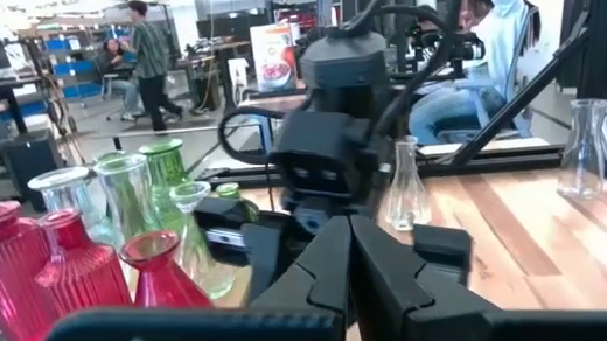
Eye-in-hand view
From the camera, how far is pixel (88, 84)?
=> Approximately 479.9 cm.
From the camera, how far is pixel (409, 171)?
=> Approximately 53.3 cm.
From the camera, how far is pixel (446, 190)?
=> Approximately 64.7 cm.
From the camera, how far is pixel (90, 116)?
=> Approximately 487.9 cm.
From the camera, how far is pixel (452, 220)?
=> Approximately 55.1 cm.
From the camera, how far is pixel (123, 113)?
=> Approximately 490.9 cm.
